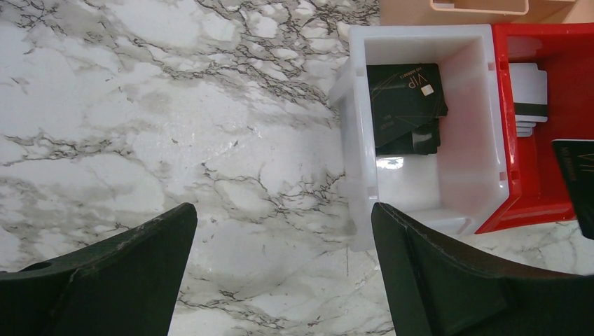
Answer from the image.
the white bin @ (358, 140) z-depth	8.9 in
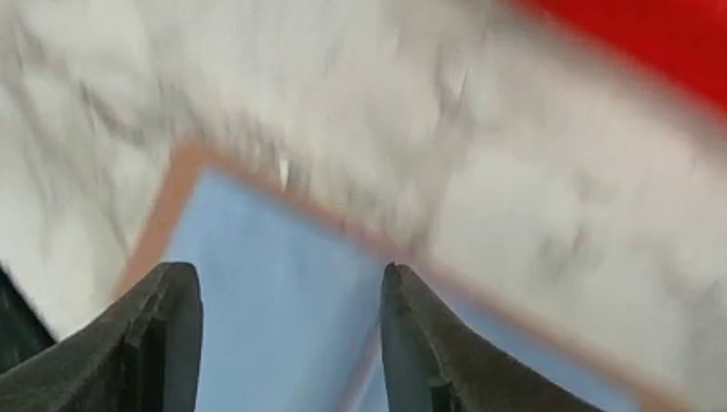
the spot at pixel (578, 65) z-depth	8.2 in
